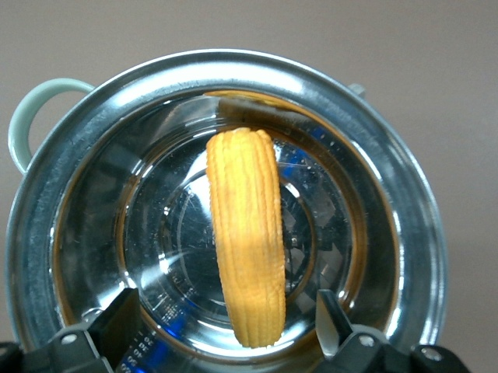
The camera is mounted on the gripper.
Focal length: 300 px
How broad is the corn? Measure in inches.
For the corn, the width is 1.7 inches.

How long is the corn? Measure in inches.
Based on the photo, the length of the corn is estimated at 5.8 inches.

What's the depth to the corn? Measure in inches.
The distance from the camera to the corn is 7.2 inches.

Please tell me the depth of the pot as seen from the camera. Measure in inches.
The camera's distance to the pot comes out to 6.3 inches.

